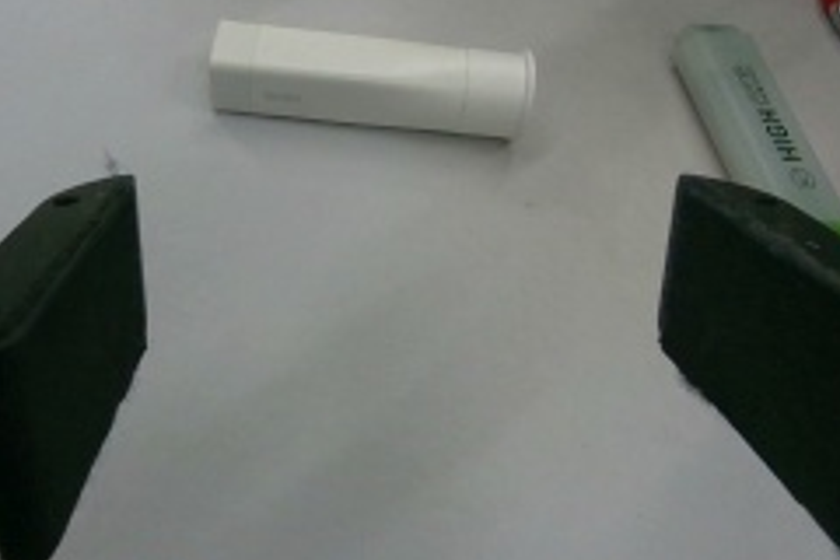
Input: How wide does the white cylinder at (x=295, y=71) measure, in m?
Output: 0.023
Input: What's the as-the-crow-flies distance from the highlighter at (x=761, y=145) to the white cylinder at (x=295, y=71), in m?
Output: 0.135
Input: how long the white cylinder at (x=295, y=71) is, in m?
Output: 0.088
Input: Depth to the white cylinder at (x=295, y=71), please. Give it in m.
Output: 0.207
